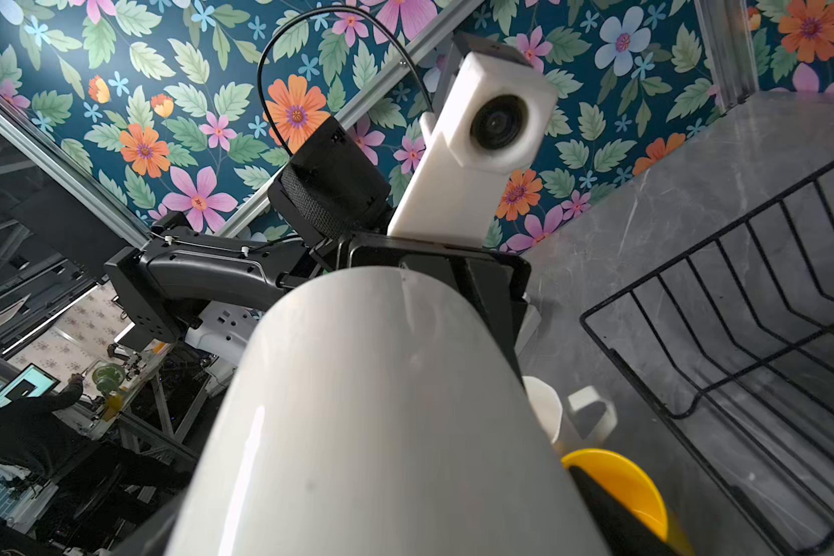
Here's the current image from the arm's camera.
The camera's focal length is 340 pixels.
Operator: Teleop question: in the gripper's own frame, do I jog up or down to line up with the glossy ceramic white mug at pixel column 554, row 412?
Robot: down
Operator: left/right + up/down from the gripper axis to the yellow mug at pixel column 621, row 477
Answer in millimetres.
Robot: 180 millimetres right and 153 millimetres down
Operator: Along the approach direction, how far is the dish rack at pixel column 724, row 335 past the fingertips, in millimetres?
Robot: 226 millimetres
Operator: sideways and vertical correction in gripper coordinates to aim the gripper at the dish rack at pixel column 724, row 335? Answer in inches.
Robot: 13.7 inches right and 4.3 inches down
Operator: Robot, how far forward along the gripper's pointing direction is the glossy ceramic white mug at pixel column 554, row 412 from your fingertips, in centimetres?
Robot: 15.6 centimetres
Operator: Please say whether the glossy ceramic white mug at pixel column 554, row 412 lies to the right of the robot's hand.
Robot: yes
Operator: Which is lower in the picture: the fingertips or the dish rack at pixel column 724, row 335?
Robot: the fingertips
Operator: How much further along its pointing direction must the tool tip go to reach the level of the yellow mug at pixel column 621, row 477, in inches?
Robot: 4.3 inches
